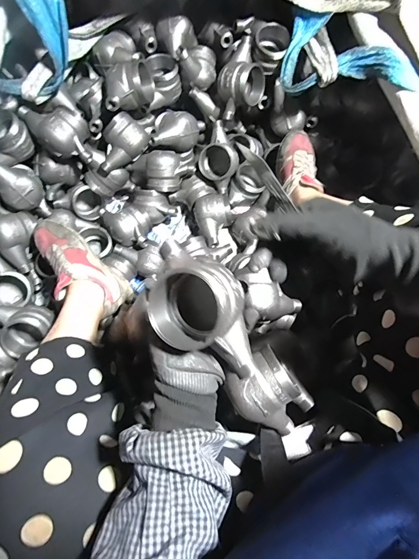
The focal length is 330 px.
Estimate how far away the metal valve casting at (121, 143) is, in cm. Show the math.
Edge pixels: (142, 126), (97, 171)
Actual size ≈ 14.0 cm
Size in the image = √((142 - 97)² + (171 - 126)²) = 64 px
Depth = focal length × actual size / size in the image = 330 × 14.0 / 64 = 72.2 cm
